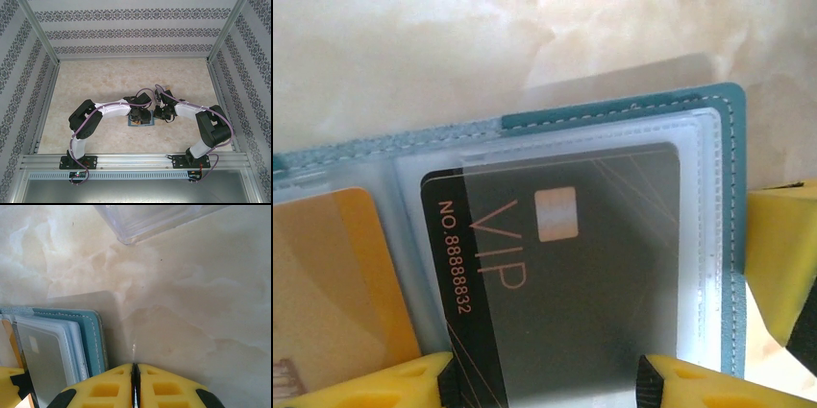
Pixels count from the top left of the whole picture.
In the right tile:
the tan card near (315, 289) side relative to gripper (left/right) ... Left
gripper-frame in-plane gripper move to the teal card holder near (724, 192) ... 43 mm right, then 40 mm up
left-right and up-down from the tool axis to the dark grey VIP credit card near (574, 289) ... 5 mm right, then 22 mm up
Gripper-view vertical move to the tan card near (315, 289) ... Up
